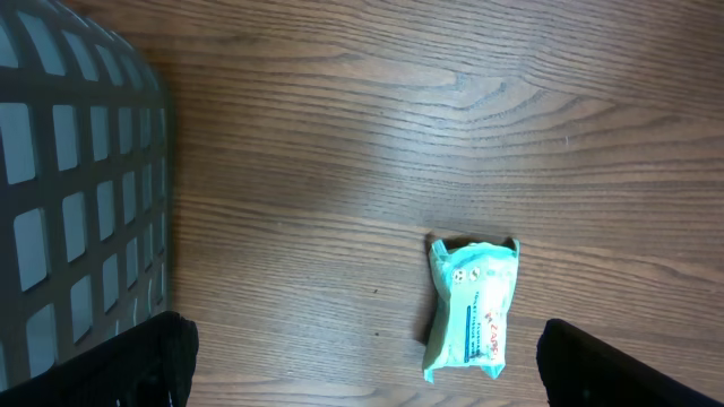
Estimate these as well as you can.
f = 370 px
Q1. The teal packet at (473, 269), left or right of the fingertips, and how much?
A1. My estimate is 9 cm to the right.

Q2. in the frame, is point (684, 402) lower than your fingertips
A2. Yes.

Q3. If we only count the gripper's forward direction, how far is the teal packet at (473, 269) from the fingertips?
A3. 16 cm more.

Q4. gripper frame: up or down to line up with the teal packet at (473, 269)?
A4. Move the gripper down.

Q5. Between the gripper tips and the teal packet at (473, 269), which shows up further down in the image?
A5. In the image, the gripper tips appear further down.

